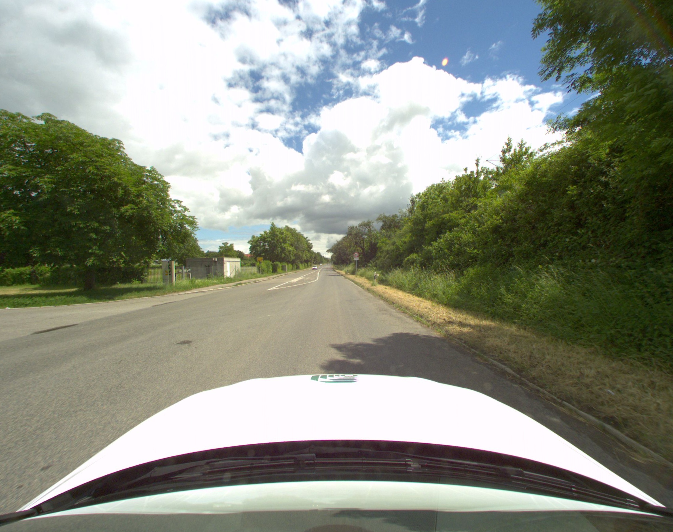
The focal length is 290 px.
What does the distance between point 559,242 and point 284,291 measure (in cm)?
1337

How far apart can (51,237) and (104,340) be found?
12380 mm

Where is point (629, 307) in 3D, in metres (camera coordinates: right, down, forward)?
(4.64, 0.65, 4.67)

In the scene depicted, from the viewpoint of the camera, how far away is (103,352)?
5.20 metres

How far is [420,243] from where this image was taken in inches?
881

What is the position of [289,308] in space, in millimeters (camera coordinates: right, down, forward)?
(-1681, 1512, 10251)

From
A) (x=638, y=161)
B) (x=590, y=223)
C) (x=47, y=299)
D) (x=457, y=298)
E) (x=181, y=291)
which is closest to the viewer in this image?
(x=638, y=161)

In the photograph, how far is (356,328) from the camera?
7.03m

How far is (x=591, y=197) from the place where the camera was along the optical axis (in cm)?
771

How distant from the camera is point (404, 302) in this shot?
10.5 m

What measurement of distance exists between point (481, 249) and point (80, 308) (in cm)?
1674

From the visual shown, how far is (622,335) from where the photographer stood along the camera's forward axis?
4.68m

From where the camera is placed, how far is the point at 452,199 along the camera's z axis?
20.2m

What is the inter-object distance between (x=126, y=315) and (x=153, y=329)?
12.3ft

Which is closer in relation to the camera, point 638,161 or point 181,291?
point 638,161

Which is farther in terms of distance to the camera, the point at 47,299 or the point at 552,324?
the point at 47,299

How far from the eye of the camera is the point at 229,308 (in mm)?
10444

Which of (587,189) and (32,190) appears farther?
(32,190)

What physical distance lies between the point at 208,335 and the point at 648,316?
26.0ft

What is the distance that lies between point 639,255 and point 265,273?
154ft

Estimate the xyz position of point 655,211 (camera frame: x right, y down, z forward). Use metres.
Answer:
(7.07, -1.19, 6.53)

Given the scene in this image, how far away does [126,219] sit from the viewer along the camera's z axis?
16.6 metres

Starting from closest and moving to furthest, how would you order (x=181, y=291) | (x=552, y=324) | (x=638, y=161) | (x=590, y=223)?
(x=638, y=161) < (x=552, y=324) < (x=590, y=223) < (x=181, y=291)
